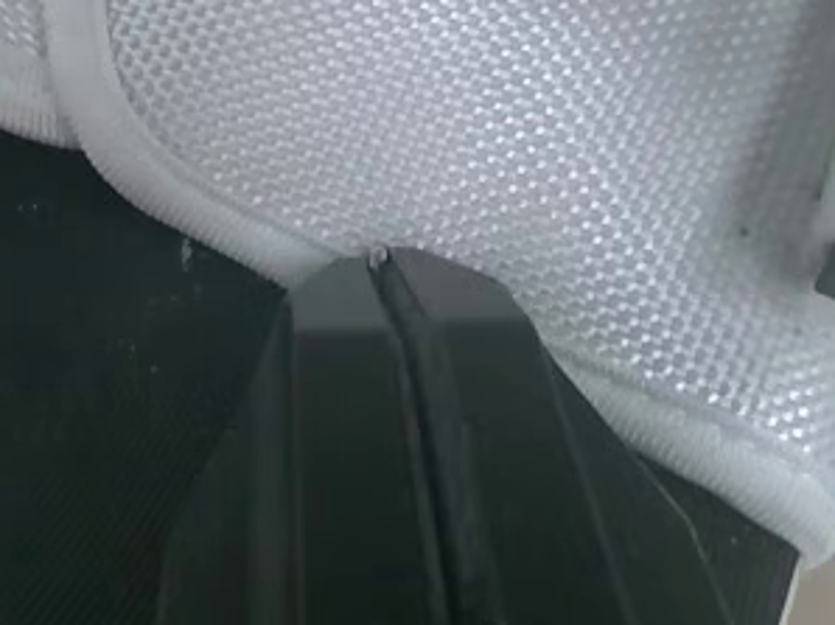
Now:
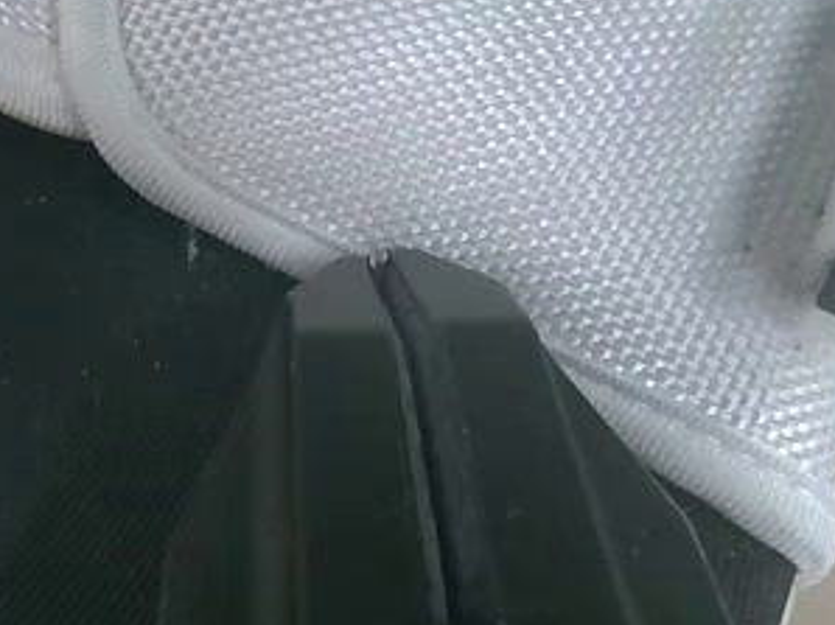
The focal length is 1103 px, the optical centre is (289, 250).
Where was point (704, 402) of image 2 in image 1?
[703, 390]
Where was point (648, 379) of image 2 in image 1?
[646, 370]
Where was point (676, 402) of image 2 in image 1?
[675, 391]
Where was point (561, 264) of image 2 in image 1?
[554, 259]
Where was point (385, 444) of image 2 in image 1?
on the gripper
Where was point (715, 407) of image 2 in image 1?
[715, 395]
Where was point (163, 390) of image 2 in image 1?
[171, 390]
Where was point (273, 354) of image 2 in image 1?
on the gripper
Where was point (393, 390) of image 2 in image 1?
on the gripper
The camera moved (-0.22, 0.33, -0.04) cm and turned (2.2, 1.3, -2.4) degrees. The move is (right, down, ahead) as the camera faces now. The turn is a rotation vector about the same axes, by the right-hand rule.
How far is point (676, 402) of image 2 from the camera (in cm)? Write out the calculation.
In image 1: (675, 391)
Lens distortion: small
Corrected for the turn = (675, 391) rotated by (-2.2, -1.3, 2.4) degrees = (642, 449)
Shift in y = 449 - 402 = 47 px
Pixels from centre = 449 - 250 = 199 px
Depth = (focal length * move down - pixels from centre * move ahead) / shift = (1103 * 0.33 - 199 * (-0.04)) / 47 = (363.99 - (-7.96)) / 47 = 371.95 / 47 = 7.9 cm
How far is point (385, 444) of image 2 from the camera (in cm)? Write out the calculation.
In image 1: it moves with the camera, so can't triangulate
Estimated depth ~ 6.3 cm
